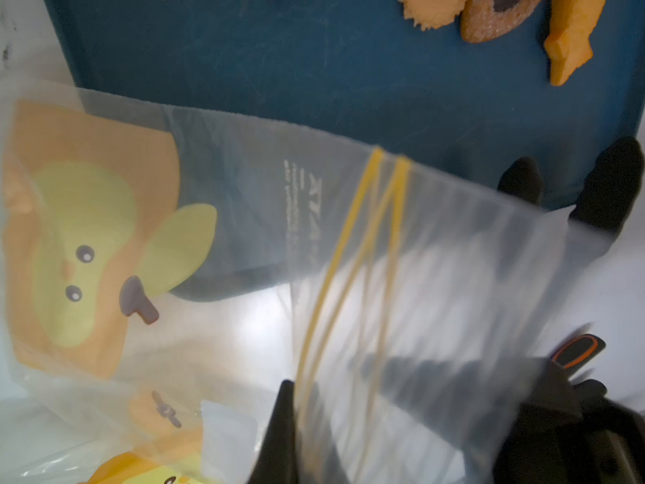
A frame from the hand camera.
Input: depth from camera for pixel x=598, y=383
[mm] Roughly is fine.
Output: 352 mm
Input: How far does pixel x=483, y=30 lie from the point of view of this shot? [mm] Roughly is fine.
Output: 169 mm
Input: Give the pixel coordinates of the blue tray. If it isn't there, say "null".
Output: x=332, y=84
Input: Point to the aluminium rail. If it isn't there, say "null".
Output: null
